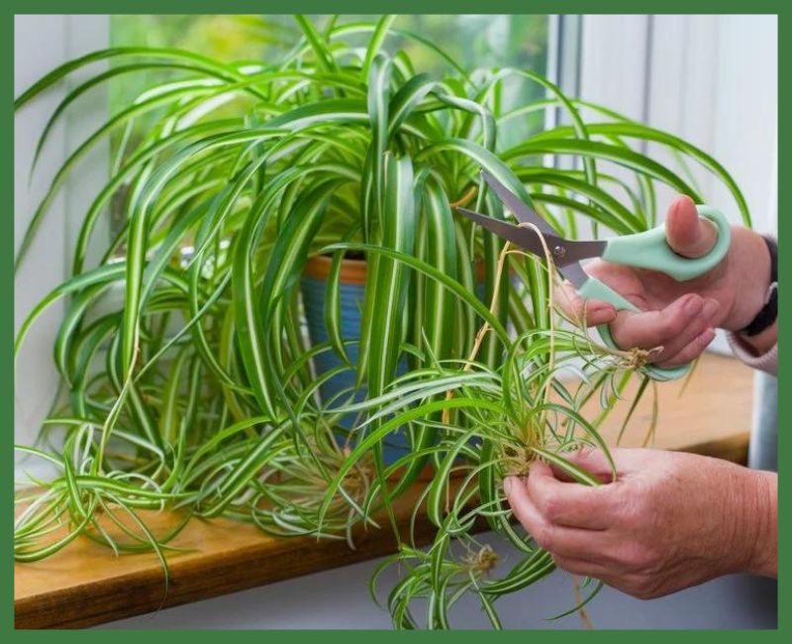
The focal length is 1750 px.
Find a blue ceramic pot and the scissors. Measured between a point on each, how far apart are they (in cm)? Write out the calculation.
Blue ceramic pot: at (347, 332), depth ≈ 141.6 cm
Scissors: at (609, 251), depth ≈ 121.5 cm
Gap across the image ≈ 19.6 cm
Depth gap = 141.6 − 121.5 = 20.1 cm
Total distance = √(gap across the image² + depth gap²) = √(19.6² + 20.1²) = 28.1 cm
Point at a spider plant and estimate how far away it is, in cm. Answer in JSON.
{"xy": [243, 318], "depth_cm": 125.4}
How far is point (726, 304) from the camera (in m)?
1.421
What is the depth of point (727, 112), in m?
1.878
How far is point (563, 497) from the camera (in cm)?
111.0
